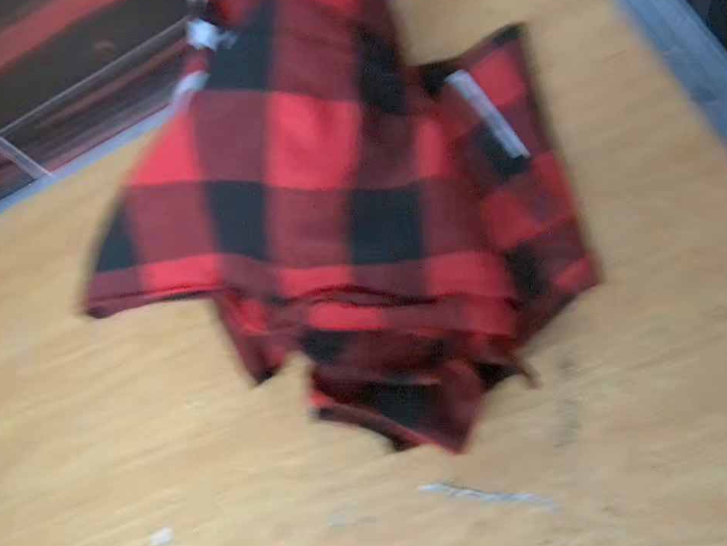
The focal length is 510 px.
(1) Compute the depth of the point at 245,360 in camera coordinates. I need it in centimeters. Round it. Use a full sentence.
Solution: The point at 245,360 has a depth from the camera of 29 centimeters.
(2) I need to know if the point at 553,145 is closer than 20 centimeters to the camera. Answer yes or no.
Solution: no
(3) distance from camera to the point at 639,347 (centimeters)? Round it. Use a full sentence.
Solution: In this image, the depth of the point at 639,347 is roughly 25 centimeters.
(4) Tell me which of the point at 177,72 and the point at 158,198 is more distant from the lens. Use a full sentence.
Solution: Of the two, the point at 177,72 and the point at 158,198, the farther is the point at 177,72.
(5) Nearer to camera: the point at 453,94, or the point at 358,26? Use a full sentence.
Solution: Of the point at 453,94 and the point at 358,26, the shallower in depth is the point at 358,26.
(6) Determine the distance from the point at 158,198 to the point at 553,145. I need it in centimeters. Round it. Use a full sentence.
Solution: The actual distance between the point at 158,198 and the point at 553,145 is close to 21 centimeters.
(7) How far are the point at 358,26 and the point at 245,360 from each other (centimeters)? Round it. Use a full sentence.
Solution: The point at 358,26 and the point at 245,360 sit about 17 centimeters from each other.
